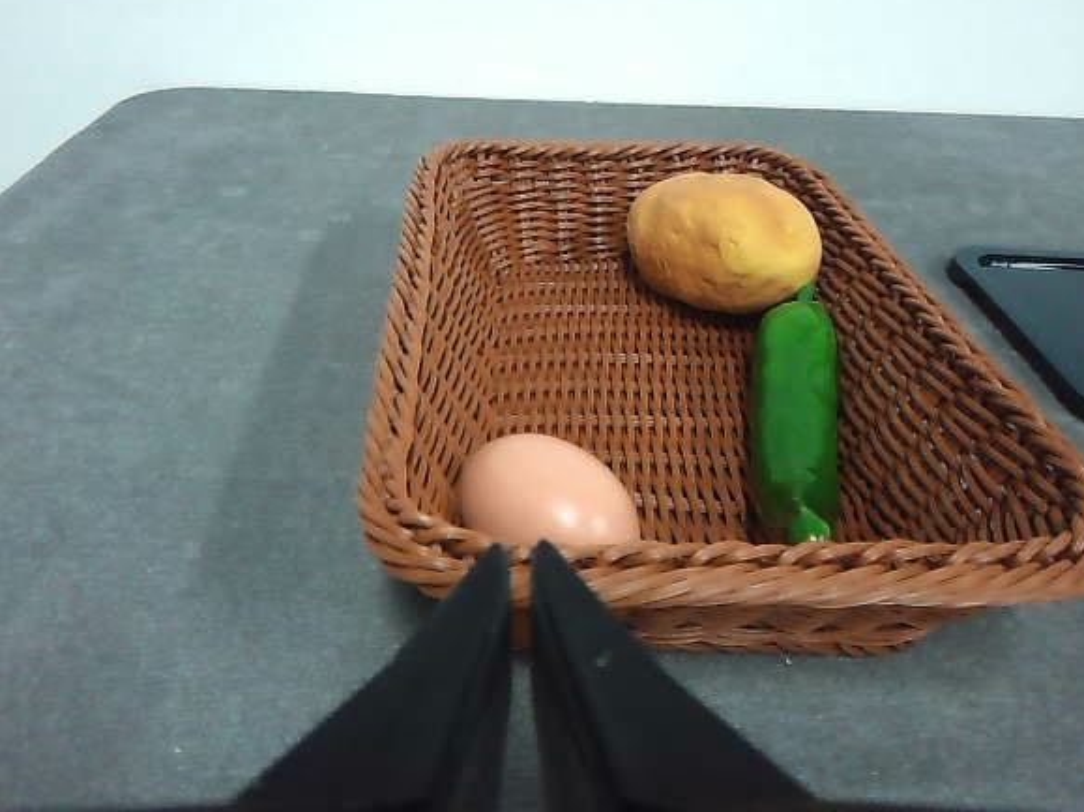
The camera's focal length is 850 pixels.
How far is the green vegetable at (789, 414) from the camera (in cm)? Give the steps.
Physical span ≈ 2.9 cm
Edges: (749, 415), (837, 414)
Span in pixels = sqrt((837 - 749)^2 + (415 - 414)^2) = 88 px
Distance = focal length * physical span / span in pixels = 850 * 2.9 / 88 = 28.0 cm
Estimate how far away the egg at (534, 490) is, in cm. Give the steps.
Physical span ≈ 4.9 cm
Edges: (457, 488), (627, 493)
Span in pixels = sqrt((627 - 457)^2 + (493 - 488)^2) = 170 px
Distance = focal length * physical span / span in pixels = 850 * 4.9 / 170 = 24.5 cm
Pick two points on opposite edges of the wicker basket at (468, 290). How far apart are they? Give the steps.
Physical span ≈ 19.4 cm
Edges: (375, 385), (1035, 407)
Span in pixels = sqrt((1035 - 375)^2 + (407 - 385)^2) = 660 px
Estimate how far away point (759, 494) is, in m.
0.272
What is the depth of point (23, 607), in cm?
25.8
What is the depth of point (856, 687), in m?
0.245
